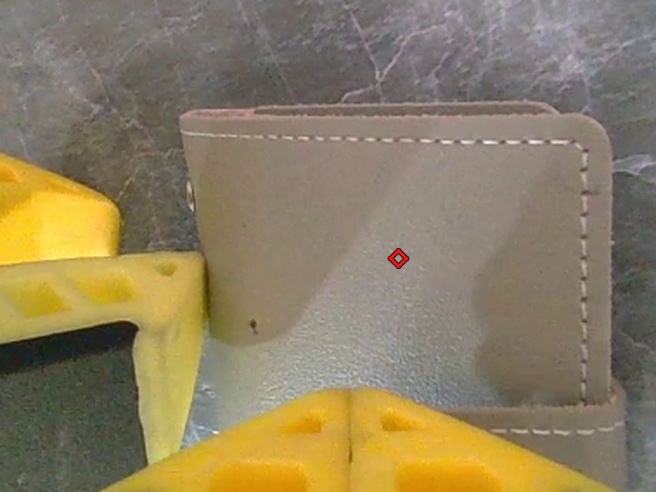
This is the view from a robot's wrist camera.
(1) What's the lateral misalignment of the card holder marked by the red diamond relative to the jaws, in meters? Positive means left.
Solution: -0.006
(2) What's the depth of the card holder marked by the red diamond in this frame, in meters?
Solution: 0.102
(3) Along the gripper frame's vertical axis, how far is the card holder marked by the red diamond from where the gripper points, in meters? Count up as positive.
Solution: 0.016
